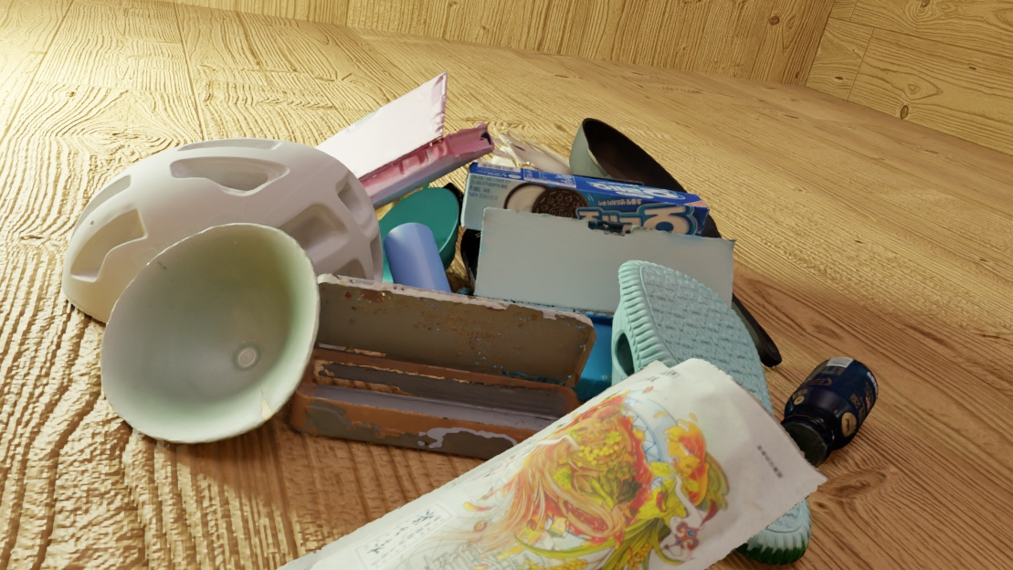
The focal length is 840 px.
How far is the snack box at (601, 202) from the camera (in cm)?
80.2
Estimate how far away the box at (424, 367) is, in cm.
61.5
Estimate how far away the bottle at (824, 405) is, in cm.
69.0
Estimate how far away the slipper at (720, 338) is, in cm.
63.8
